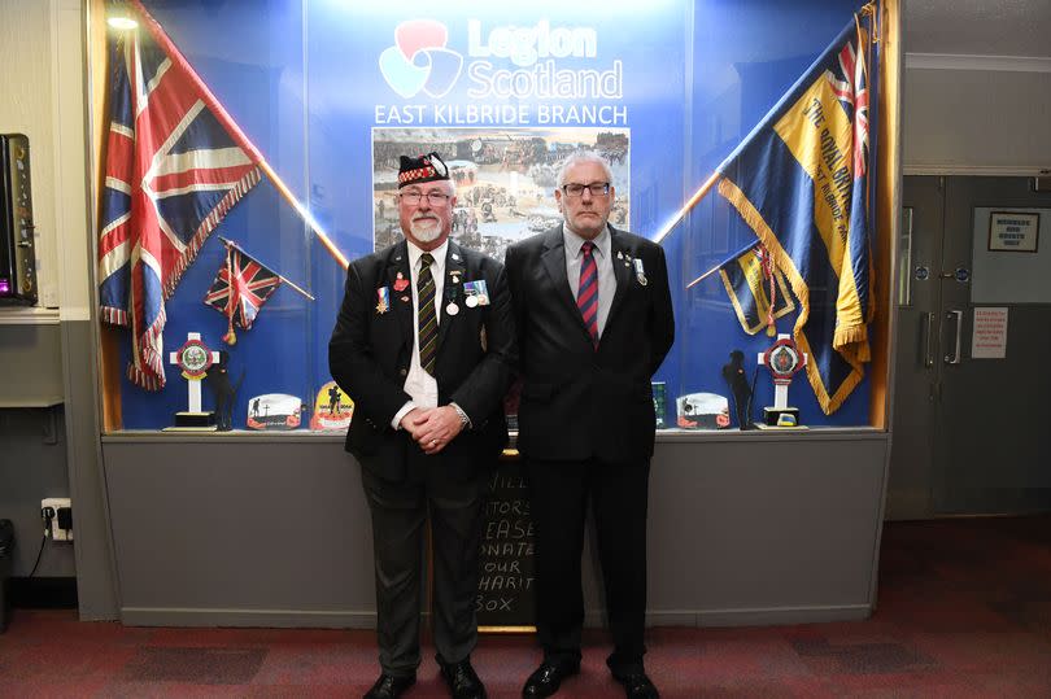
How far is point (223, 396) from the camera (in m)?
2.846
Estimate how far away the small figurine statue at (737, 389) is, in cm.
291.4
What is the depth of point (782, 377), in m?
2.904
